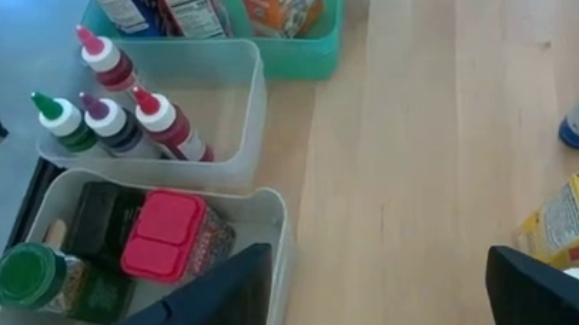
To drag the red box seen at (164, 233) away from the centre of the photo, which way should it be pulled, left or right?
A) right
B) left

B

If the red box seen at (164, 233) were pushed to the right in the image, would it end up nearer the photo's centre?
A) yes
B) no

A

